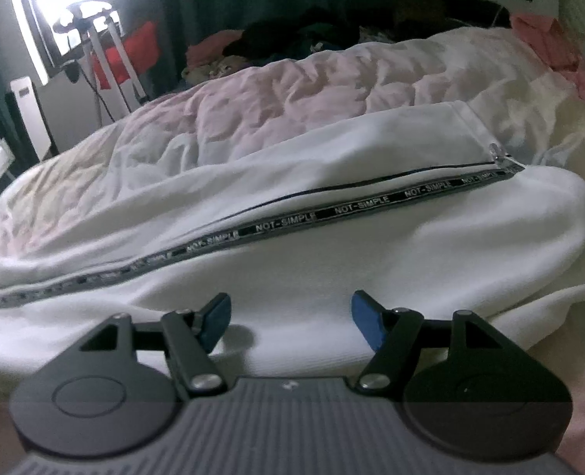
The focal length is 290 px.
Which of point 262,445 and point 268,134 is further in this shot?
point 268,134

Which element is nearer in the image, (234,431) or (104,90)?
(234,431)

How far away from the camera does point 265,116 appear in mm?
391

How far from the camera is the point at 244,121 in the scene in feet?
1.27

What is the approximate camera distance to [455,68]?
14.89 inches

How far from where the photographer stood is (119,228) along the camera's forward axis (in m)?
0.26

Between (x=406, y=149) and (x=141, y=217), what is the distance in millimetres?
259

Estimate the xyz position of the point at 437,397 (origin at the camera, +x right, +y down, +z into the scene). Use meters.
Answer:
(0.030, 0.034, 0.048)

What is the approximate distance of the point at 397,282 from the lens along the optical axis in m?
0.17

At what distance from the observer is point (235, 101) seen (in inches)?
16.51

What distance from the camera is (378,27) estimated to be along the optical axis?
43.60 inches

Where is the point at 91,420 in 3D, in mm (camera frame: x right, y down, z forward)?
(-39, 36, 37)

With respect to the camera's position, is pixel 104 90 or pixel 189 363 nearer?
pixel 189 363

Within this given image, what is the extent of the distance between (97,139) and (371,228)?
544mm

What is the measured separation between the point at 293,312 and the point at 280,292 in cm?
1.6

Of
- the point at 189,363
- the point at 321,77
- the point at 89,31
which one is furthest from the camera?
the point at 89,31

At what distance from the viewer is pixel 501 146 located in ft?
0.71

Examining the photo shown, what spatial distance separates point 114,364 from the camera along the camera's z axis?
2.21 inches

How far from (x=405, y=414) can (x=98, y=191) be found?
458 millimetres

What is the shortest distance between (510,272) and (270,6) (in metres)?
1.54

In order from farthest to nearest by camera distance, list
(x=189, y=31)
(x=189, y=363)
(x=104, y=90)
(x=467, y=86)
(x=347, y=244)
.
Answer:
1. (x=189, y=31)
2. (x=104, y=90)
3. (x=467, y=86)
4. (x=347, y=244)
5. (x=189, y=363)

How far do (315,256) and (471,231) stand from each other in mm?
113

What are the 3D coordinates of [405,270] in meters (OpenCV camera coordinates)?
(0.072, 0.021, 0.172)
